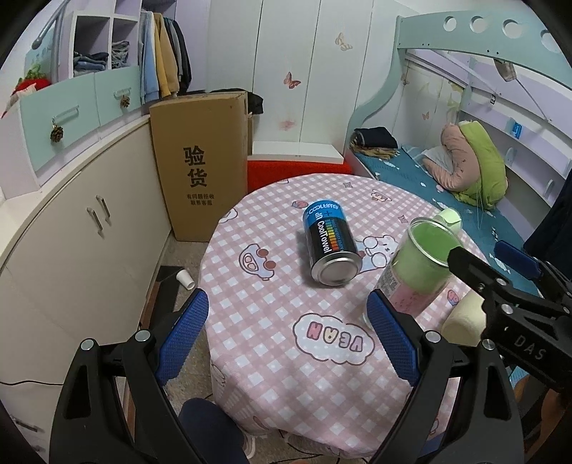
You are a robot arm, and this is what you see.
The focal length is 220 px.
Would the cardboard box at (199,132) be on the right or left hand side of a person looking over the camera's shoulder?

left

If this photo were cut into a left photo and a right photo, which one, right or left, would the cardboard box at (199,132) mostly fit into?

left

